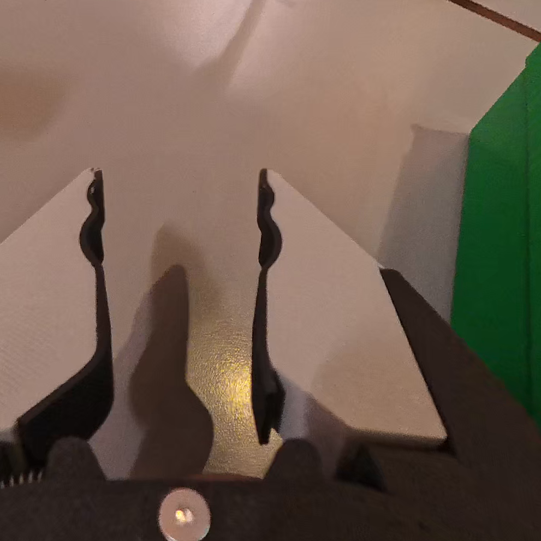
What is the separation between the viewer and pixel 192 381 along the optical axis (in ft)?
0.554

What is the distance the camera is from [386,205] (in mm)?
247

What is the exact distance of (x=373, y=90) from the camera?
11.52 inches

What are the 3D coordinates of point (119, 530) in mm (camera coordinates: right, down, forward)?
(-17, 28, 50)

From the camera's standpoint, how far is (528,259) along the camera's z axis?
182 mm

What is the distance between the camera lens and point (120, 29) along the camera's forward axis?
0.240 metres

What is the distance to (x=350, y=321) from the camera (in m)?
0.086

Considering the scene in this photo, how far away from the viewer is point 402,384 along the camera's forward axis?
7.7 cm

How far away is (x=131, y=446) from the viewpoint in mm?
151

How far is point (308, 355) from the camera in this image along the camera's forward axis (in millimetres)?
78
